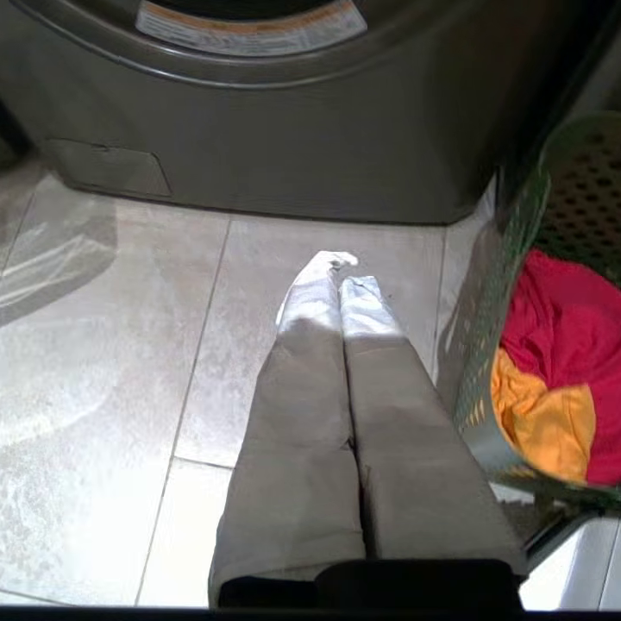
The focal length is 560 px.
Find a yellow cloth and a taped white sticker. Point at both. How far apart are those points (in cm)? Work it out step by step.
Yellow cloth: pixel (547, 417), depth ≈ 60.8 cm
Taped white sticker: pixel (309, 31), depth ≈ 57.4 cm
Gap across the image ≈ 47.8 cm
Depth gap = 60.8 - 57.4 = 3.4 cm
Total distance = √(gap across the image² + depth gap²) = √(47.8² + 3.4²) = 47.9 cm
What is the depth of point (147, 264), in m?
0.863
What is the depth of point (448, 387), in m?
0.767
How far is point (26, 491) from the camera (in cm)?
75.3
